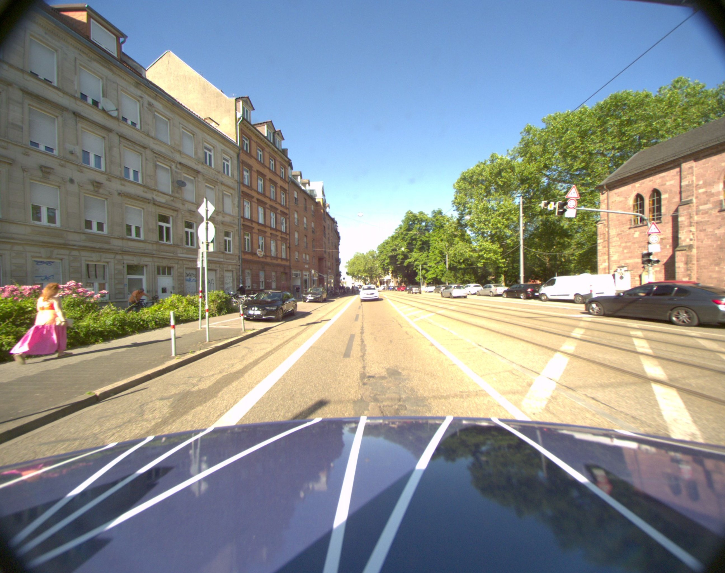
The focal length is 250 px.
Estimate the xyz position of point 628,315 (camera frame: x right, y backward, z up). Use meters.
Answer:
(10.28, -9.88, -1.03)

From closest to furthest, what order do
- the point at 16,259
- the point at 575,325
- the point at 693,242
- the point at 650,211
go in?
1. the point at 575,325
2. the point at 16,259
3. the point at 693,242
4. the point at 650,211

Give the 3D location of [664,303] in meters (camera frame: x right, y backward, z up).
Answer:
(10.47, -8.88, -0.49)

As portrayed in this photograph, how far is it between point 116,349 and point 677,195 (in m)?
31.1

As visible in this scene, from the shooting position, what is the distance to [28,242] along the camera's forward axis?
1167cm

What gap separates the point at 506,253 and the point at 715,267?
27175 millimetres

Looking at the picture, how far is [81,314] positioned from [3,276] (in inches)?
282

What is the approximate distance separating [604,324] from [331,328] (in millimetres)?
10812

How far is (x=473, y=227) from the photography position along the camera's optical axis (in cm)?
3771

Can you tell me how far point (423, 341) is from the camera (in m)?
7.69

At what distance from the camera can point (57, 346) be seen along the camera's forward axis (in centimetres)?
556

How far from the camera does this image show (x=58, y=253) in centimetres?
1257

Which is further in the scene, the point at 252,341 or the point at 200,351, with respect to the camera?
the point at 252,341

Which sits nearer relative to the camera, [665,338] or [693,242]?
[665,338]

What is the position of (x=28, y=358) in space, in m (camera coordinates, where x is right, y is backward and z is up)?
(-6.84, -5.18, -1.40)

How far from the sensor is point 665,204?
17986mm

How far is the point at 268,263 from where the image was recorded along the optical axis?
2829 cm

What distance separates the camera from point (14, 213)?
11314mm

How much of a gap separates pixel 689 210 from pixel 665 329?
14934 millimetres

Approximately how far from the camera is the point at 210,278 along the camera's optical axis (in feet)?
69.3

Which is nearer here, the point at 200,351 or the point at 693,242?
the point at 200,351

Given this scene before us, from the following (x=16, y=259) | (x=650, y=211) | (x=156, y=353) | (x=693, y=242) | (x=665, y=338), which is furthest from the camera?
(x=650, y=211)

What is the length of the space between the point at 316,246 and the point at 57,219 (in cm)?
3007
